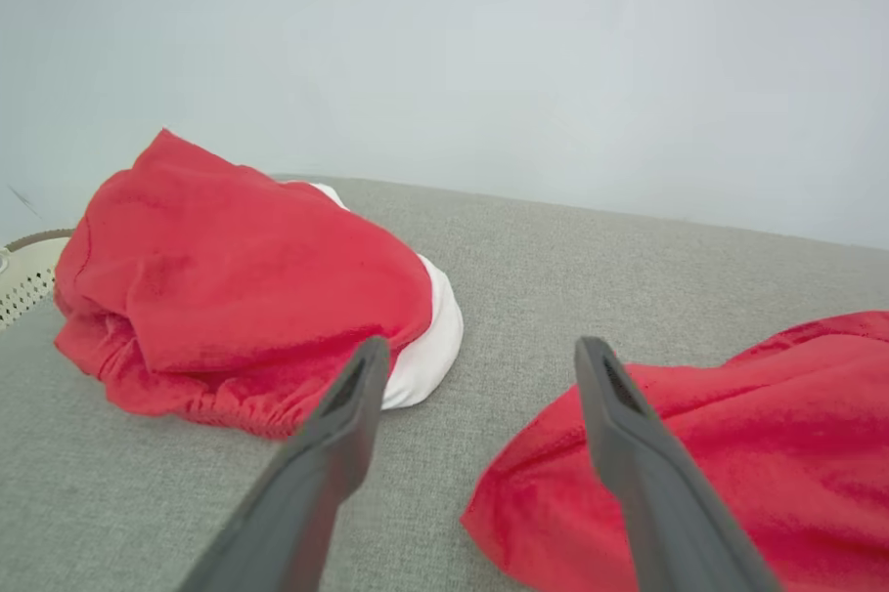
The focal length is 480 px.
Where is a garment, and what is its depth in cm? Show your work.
Location: (229, 282)
Edge pixels: (68, 243), (444, 373)
Size in pixels = √((444 − 68)² + (373 − 243)²) = 398 px
Physical size ≈ 18.7 cm
Distance = focal length × physical size ÷ size in pixels = 480 × 18.7 ÷ 398 = 22.6 cm
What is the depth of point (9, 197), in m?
0.639
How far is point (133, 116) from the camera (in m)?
0.556
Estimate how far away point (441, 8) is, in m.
0.463
